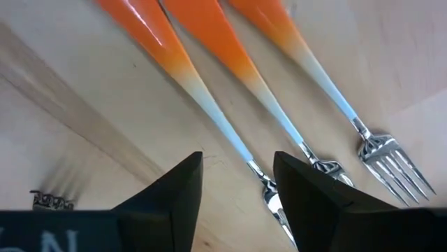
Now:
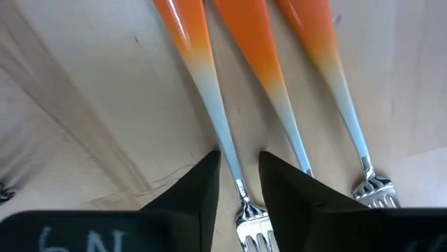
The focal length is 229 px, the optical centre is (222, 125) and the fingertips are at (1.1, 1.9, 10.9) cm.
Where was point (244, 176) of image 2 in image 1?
[254, 157]
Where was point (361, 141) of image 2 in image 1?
[349, 110]
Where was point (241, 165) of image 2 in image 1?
[248, 147]
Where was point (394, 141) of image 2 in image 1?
[382, 99]
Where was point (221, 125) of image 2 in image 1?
[220, 121]
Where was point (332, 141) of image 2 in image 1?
[323, 114]
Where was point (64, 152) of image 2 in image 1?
[101, 166]
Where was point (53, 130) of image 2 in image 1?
[90, 150]
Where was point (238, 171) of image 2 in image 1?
[247, 153]
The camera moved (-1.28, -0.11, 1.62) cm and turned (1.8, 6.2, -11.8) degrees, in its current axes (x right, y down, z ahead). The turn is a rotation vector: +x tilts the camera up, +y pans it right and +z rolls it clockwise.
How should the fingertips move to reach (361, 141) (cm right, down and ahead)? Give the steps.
In image 1: (349, 110)
Lens distortion: small
With the camera's turn undone = (349, 110) rotated by (-1.8, -6.2, 11.8) degrees = (318, 140)
Shift in x = 318 - 361 = -43 px
Pixels from centre = 318 - 222 = 96 px
Depth = (focal length * move right - pixels from centre * move ahead) / shift = (229 * (-1.28) - 96 * 1.62) / (-43) = (-293.12 - 155.52) / (-43) = -448.64 / (-43) = 10.4 cm
Right of the camera = (x - centre x) * depth / focal length = (361 - 222) * 10.4 / 229 = 6.3 cm
Down from the camera = (y - centre y) * depth / focal length = (141 - 125) * 10.4 / 229 = 0.7 cm
Offset = (right, down, depth) - fingertips = (6.3, 0.7, 10.4) - (1.1, 1.9, 10.9) = (5.2, -1.2, -0.5) cm
Between the fingers? no
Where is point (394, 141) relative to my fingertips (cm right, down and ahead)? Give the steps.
In image 1: (382, 99)
Lens distortion: small
With the camera's turn undone = (382, 99) rotated by (-1.8, -6.2, 11.8) degrees = (349, 136)
Shift in x = 349 - 394 = -45 px
Pixels from centre = 349 - 222 = 127 px
Depth = (focal length * move right - pixels from centre * move ahead) / shift = (229 * (-1.28) - 127 * 1.62) / (-45) = (-293.12 - 205.74) / (-45) = -498.86 / (-45) = 11.1 cm
Right of the camera ≈ 8.5 cm
Down from the camera ≈ 0.8 cm
Offset = (right, down, depth) - fingertips = (8.5, 0.8, 11.1) - (1.1, 1.9, 10.9) = (7.4, -1.1, 0.2) cm
Between the fingers? no
